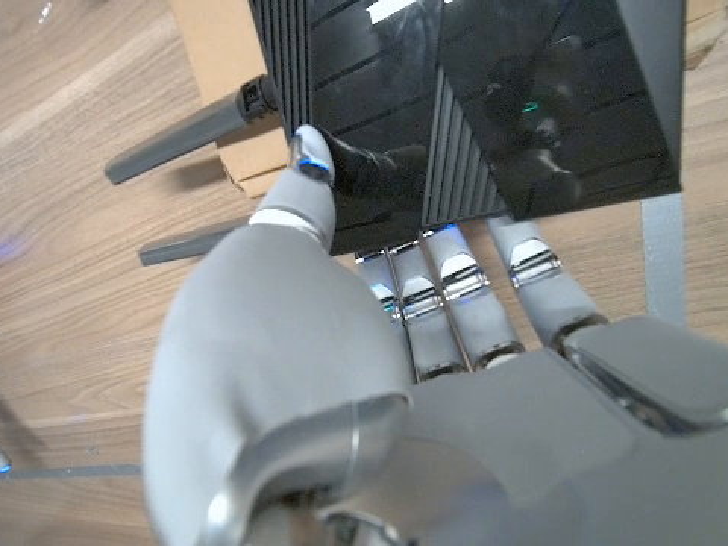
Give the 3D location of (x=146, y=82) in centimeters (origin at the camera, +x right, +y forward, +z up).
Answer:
(-16.1, 24.9, 12.8)

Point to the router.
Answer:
(476, 105)

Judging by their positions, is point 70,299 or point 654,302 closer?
point 654,302

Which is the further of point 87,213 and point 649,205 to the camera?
point 87,213

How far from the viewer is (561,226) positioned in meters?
0.206

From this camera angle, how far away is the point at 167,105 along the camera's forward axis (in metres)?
0.251

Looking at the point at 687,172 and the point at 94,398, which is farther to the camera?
the point at 94,398

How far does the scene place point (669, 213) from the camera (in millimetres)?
190

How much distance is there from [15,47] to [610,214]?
44.8cm

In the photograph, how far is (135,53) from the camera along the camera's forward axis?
24.5 centimetres

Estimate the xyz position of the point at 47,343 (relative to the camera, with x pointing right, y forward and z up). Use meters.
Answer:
(-0.372, 0.381, -0.077)

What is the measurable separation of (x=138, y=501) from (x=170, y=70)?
1.602ft

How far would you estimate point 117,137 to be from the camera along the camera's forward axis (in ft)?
0.886

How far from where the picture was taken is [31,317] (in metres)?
0.374

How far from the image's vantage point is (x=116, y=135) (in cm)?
27.0

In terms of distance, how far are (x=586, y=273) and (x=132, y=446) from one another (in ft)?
1.645

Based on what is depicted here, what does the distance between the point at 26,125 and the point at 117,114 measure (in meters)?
0.106

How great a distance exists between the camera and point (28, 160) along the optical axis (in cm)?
30.3
